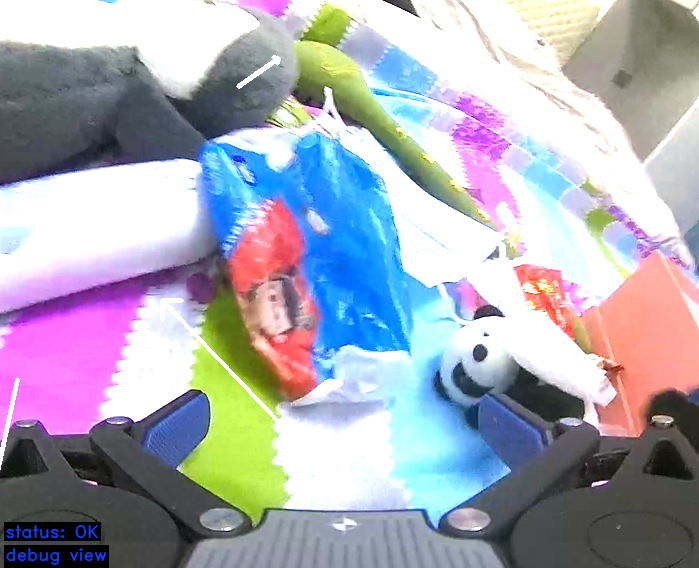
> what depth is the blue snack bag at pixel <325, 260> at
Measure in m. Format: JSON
{"estimate_m": 0.21}
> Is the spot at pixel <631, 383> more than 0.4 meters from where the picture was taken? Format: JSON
{"estimate": false}
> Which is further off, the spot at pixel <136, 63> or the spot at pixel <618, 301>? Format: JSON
{"estimate": "spot at pixel <618, 301>"}
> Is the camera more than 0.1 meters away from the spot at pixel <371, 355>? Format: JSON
{"estimate": true}
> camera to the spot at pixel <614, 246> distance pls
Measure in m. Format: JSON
{"estimate_m": 0.59}
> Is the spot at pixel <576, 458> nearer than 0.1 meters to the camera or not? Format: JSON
{"estimate": true}
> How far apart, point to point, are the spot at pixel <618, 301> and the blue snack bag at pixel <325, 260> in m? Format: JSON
{"estimate_m": 0.30}
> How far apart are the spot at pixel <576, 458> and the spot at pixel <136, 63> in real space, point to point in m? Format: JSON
{"estimate_m": 0.29}
